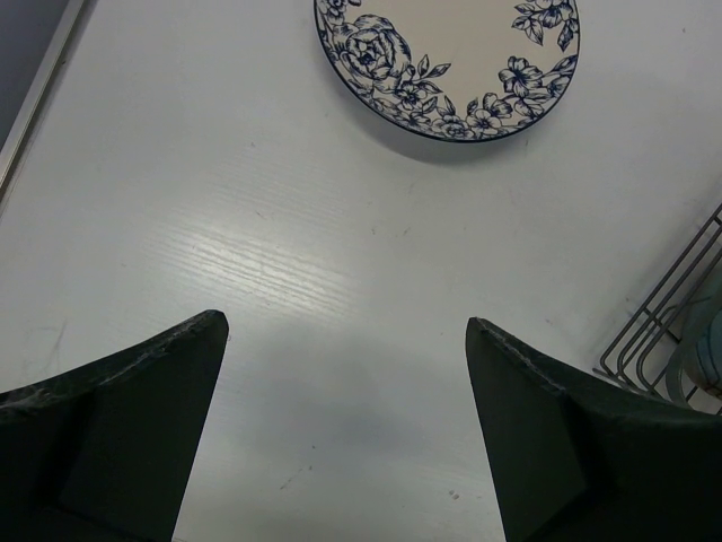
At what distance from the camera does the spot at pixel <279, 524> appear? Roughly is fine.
About 13 inches.
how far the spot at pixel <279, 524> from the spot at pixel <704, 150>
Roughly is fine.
About 19 inches.
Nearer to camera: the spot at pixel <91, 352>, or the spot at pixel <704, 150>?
The spot at pixel <91, 352>.
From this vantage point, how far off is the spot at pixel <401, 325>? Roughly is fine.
About 14 inches.
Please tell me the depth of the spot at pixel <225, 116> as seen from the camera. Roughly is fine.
About 14 inches.
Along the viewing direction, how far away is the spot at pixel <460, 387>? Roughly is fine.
About 14 inches.
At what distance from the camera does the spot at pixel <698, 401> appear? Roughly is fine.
About 15 inches.
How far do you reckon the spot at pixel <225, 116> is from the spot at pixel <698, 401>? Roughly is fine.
About 18 inches.
